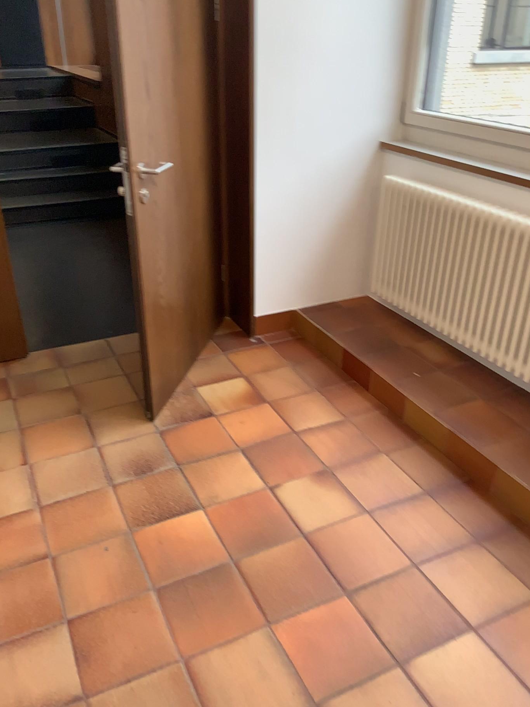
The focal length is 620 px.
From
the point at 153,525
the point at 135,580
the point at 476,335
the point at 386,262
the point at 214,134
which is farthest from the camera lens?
the point at 386,262

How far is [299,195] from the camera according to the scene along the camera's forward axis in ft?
9.98

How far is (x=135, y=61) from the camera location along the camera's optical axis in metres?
2.08

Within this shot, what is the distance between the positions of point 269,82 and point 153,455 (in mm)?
1696

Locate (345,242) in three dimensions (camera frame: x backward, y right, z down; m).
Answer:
(-3.29, 0.43, -0.59)

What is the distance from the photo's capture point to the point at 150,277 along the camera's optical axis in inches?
93.3

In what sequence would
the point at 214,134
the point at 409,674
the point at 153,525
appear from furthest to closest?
the point at 214,134 → the point at 153,525 → the point at 409,674

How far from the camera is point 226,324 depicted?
330 centimetres

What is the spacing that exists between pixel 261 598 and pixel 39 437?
3.83 feet

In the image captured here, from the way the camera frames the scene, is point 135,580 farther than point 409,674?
Yes

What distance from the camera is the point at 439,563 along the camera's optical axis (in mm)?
1911

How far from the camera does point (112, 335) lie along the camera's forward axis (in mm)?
3290

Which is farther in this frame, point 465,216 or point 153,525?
point 465,216

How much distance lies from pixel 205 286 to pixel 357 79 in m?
1.22

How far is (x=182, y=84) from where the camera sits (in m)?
2.59

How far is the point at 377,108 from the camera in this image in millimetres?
3035

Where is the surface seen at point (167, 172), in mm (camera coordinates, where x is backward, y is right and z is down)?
(-2338, -367, -684)

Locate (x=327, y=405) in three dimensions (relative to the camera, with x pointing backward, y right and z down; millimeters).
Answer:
(-2714, 276, 228)

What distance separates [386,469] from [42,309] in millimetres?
2187

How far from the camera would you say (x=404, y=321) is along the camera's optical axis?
10.3 ft

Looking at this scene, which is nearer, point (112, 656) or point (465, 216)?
point (112, 656)

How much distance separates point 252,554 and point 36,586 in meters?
0.64

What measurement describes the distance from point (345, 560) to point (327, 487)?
1.14 feet
